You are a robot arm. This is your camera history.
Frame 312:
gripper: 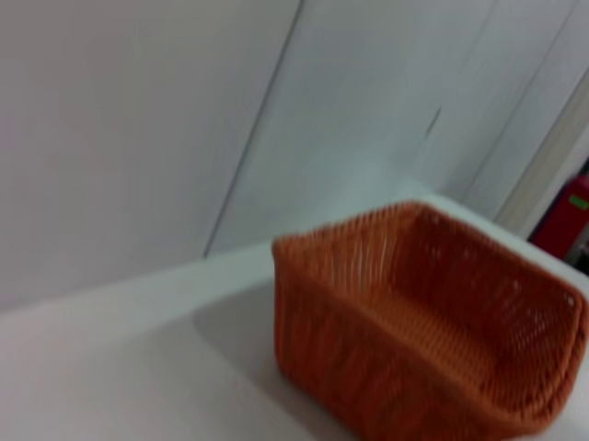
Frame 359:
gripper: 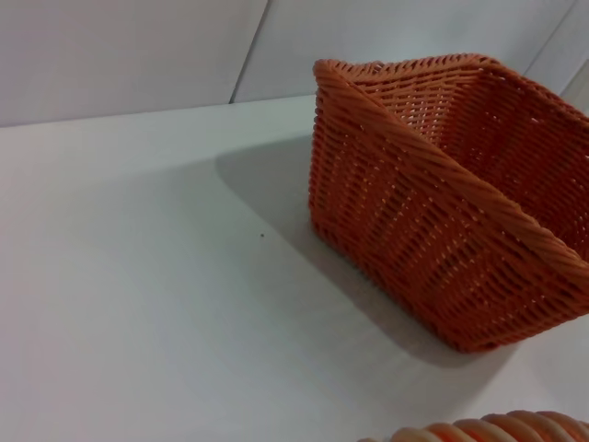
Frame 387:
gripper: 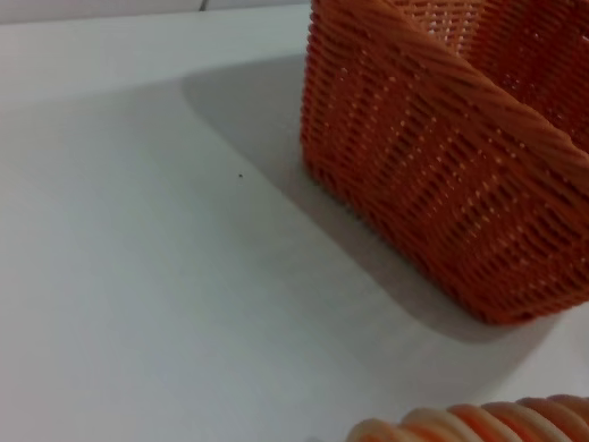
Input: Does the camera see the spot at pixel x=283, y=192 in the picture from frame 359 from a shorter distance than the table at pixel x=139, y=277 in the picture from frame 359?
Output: No
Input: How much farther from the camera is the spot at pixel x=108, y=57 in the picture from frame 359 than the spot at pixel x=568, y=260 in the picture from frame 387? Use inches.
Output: 2.6
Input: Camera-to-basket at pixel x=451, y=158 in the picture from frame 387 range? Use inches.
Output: 10.9
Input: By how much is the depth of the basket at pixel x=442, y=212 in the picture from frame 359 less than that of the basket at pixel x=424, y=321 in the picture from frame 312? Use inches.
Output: 11.1
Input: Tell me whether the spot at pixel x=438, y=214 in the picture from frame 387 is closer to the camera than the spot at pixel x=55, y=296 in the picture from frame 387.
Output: No
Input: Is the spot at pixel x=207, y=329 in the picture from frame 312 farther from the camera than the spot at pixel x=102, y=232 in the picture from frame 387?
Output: Yes
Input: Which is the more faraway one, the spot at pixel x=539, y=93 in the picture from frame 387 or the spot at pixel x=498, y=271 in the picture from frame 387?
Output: spot at pixel x=539, y=93 in the picture from frame 387
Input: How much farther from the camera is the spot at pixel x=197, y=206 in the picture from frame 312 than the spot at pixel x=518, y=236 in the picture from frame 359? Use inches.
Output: 8.2
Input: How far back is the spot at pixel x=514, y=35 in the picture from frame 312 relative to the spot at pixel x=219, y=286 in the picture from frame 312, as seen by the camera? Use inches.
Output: 10.8
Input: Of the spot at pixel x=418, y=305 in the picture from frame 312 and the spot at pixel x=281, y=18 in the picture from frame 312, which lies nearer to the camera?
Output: spot at pixel x=281, y=18 in the picture from frame 312
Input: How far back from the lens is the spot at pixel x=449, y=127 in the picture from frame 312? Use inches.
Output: 30.6
